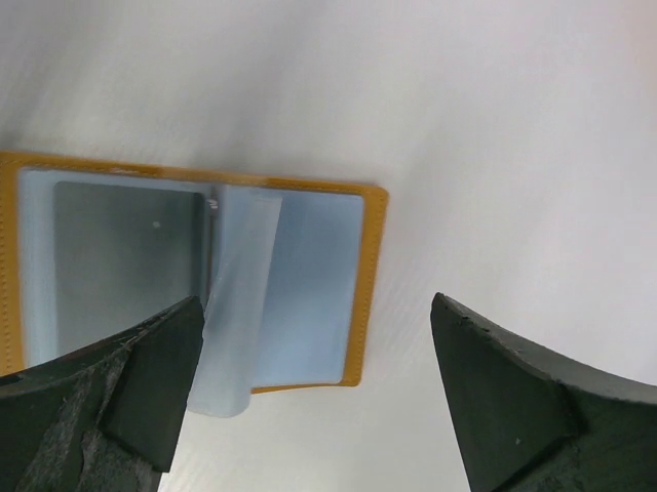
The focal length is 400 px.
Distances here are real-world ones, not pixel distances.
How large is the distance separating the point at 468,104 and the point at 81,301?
0.195 metres

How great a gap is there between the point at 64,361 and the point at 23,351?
10.2 cm

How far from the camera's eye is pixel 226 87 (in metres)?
0.163

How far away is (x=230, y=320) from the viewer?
178mm

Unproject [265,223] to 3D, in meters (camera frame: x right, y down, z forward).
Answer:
(-0.027, -0.011, 0.172)

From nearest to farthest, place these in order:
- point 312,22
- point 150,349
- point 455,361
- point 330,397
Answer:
point 150,349, point 455,361, point 312,22, point 330,397

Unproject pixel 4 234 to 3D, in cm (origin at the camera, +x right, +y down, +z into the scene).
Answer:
(-12.2, -0.6, 14.9)

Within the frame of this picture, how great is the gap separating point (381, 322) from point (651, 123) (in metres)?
0.202

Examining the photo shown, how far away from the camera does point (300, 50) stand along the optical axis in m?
0.169

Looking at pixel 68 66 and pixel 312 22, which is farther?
pixel 312 22

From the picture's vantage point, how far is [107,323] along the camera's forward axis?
0.536 ft

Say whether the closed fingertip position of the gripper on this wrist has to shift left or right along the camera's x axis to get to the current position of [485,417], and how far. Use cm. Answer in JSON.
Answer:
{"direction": "right", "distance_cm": 4.3}

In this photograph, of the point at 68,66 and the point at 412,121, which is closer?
the point at 68,66

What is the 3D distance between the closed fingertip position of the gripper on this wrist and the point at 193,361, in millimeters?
47

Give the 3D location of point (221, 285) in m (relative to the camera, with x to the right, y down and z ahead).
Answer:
(-0.046, 0.016, 0.173)

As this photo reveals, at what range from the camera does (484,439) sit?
0.334 feet

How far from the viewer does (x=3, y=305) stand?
0.510ft

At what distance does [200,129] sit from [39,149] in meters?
0.059

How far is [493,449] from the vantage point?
9.6 centimetres

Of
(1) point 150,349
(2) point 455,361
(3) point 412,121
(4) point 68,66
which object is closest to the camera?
(1) point 150,349

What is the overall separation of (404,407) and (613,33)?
235 mm

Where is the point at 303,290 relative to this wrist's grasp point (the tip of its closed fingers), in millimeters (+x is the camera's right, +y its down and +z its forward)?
(-8, -1, 36)

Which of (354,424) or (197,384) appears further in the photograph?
(354,424)

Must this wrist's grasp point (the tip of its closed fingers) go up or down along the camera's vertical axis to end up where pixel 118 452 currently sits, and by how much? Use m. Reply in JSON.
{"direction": "down", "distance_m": 0.024}

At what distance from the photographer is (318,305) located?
189mm

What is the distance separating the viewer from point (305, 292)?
0.609 ft

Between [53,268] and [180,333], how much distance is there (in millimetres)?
70
